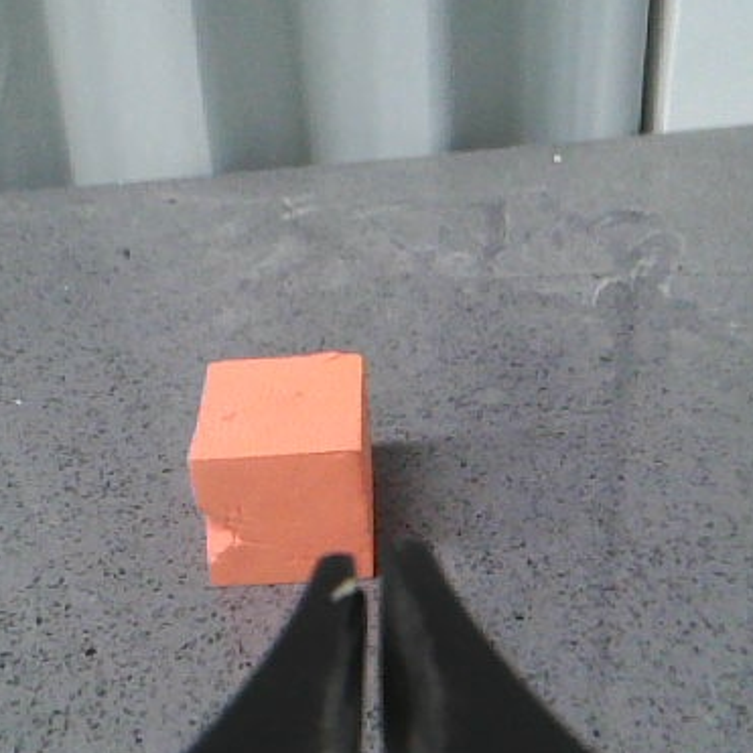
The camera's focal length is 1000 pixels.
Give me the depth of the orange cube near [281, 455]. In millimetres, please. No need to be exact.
around 333 millimeters
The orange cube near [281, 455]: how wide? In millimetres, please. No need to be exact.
around 60 millimeters
